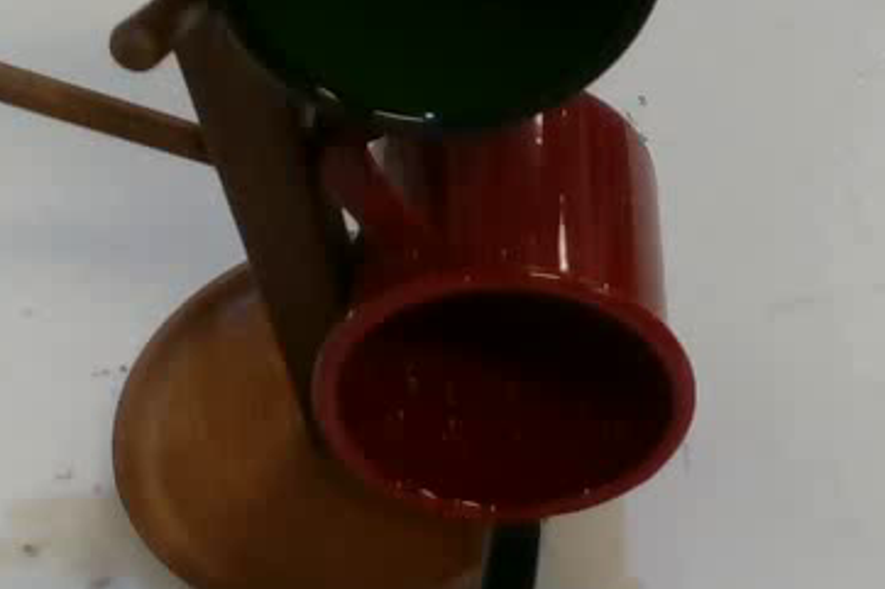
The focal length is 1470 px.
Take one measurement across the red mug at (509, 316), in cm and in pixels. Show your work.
Actual size ≈ 8.9 cm
Opposite edges: (321, 353), (662, 287)
Apparent size = √((662 - 321)² + (353 - 287)²) = 347 px
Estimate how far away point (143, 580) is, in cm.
45.9
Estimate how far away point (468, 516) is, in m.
0.416
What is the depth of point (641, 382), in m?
0.415
